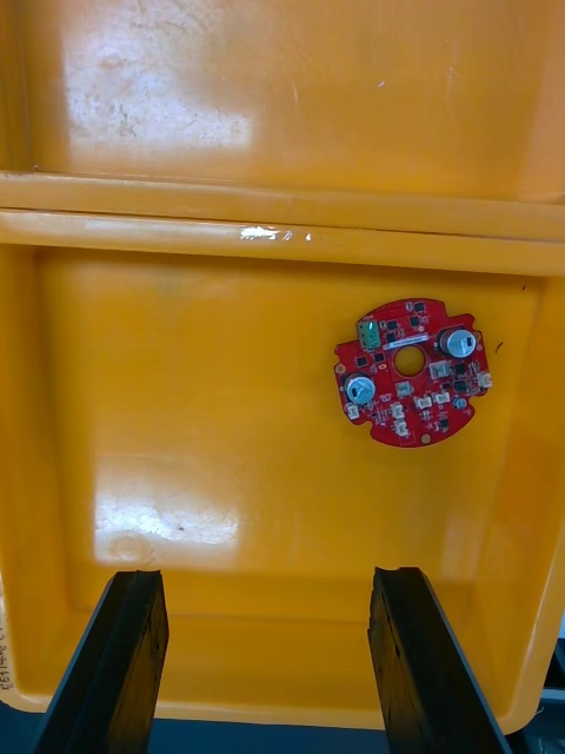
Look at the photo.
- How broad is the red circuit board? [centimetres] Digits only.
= 9.1
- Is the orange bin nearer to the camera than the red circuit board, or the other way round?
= orange bin
